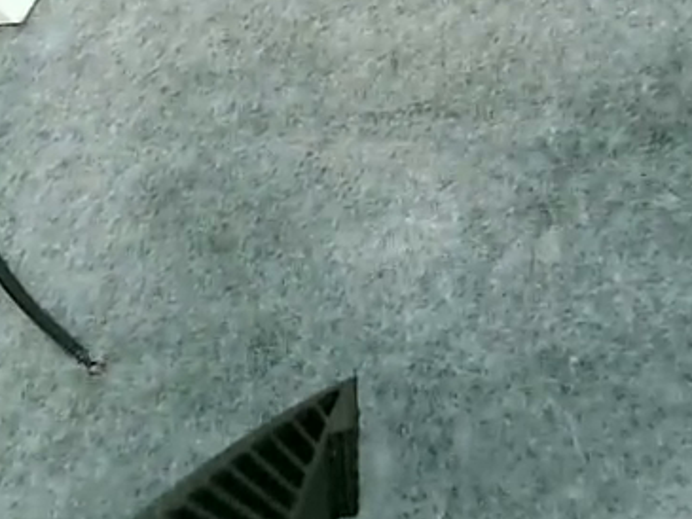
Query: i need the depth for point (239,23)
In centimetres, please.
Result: 24.6 cm
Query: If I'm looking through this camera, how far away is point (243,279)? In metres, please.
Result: 0.212 m
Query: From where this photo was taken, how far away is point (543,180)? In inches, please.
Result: 7.4 in
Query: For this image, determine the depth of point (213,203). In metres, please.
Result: 0.225 m
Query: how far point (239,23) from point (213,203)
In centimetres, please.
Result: 5.6 cm
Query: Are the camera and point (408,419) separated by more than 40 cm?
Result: nope
